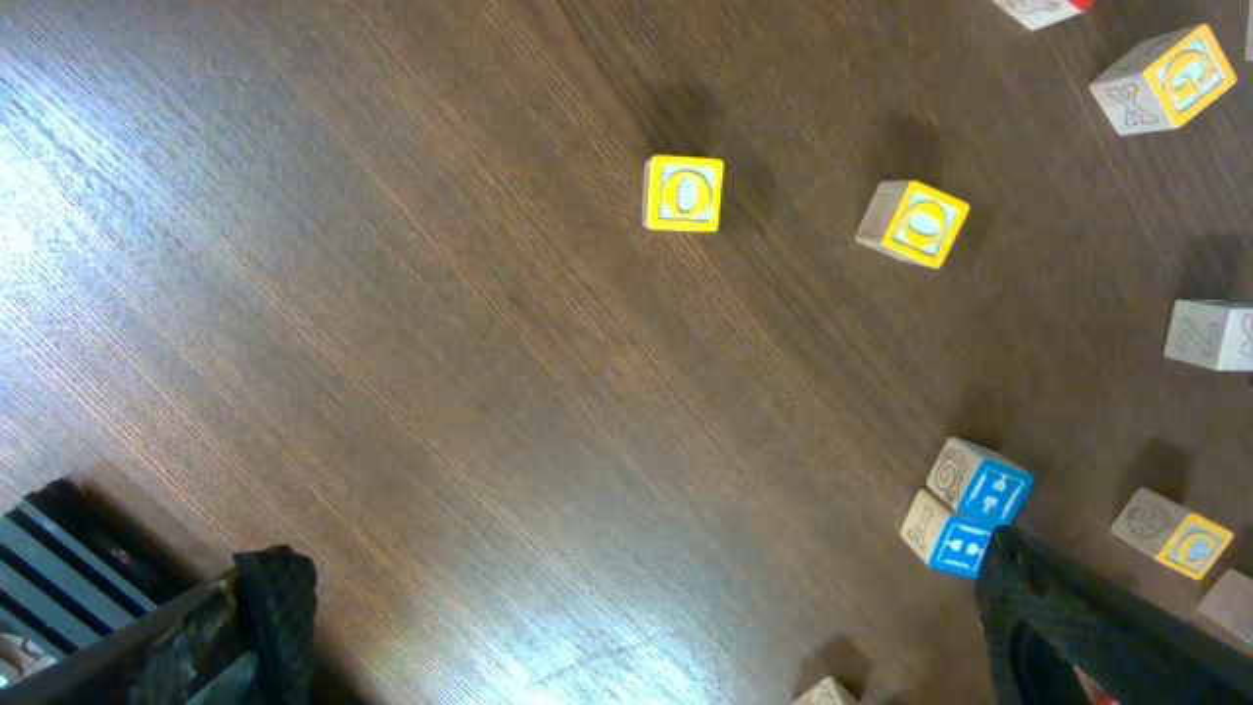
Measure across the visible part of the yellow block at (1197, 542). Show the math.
True size ~ 2.9 cm
Opposite edges: (1177, 570), (1212, 523)
Size in pixels = sqrt((1212 - 1177)**2 + (570 - 523)**2) = 59 px
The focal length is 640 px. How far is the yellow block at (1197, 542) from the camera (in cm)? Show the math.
Depth = focal length * true size / size in pixels = 640 * 2.9 / 59 = 31.5 cm
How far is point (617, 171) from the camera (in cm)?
29.3
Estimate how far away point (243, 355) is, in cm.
30.2
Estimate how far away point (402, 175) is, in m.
0.288
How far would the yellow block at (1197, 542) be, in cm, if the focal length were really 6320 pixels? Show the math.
Depth = focal length * true size / size in pixels = 6320 * 2.9 / 59 = 310.6 cm
